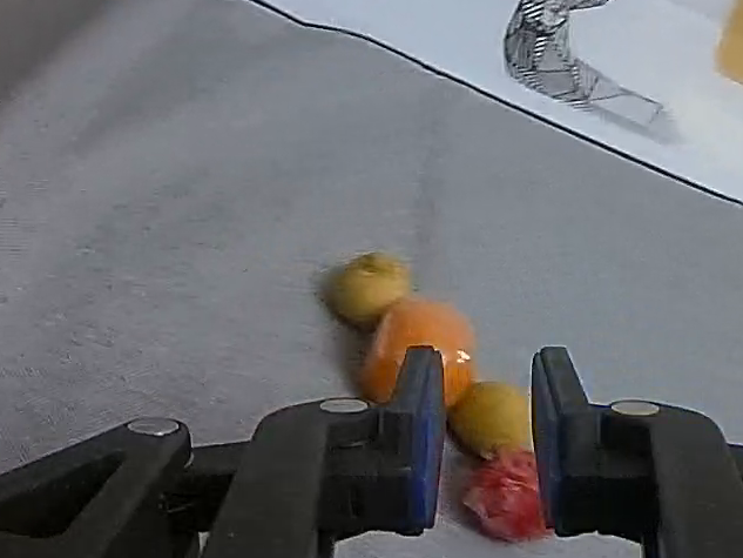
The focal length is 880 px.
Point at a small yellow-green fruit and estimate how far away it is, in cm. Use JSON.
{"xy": [377, 281], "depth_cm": 29.4}
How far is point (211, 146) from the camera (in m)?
0.34
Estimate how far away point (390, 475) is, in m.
0.10
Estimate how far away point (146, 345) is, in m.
0.25
